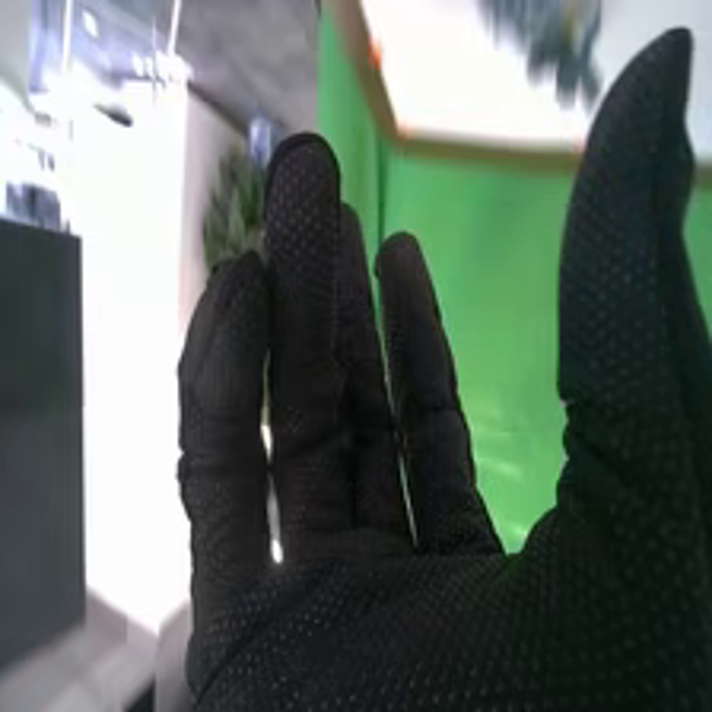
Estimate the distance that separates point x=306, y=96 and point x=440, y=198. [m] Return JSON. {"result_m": 1.66}
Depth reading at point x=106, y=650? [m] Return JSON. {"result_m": 2.88}
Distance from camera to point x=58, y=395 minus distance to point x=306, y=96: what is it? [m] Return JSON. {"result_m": -1.99}
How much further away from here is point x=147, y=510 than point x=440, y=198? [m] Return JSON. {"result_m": 1.65}
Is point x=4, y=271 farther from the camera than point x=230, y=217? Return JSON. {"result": false}
